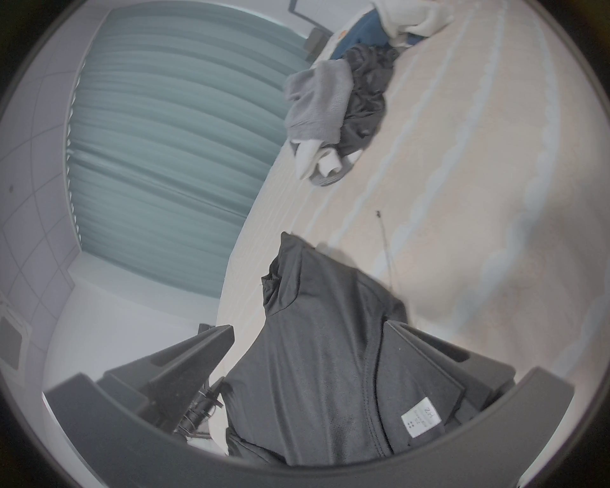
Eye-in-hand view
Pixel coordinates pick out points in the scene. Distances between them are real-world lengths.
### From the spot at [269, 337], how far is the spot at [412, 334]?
274 mm

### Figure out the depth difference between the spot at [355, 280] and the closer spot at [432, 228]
46 mm

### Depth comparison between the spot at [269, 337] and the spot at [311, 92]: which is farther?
the spot at [269, 337]

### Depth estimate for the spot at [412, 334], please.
66 mm

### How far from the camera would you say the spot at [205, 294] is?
2275 mm

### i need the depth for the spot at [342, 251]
197 mm

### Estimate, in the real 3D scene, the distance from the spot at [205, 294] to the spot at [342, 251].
2733 mm

